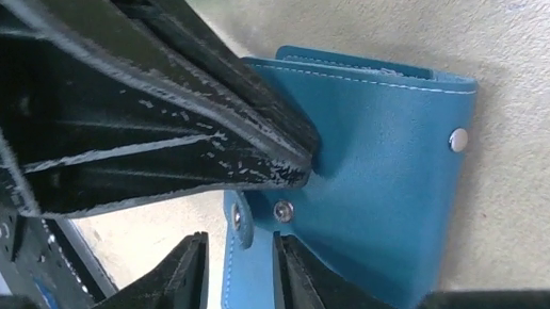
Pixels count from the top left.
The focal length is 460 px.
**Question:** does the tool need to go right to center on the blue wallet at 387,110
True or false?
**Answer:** True.

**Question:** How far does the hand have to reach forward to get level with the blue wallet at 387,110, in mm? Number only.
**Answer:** 10

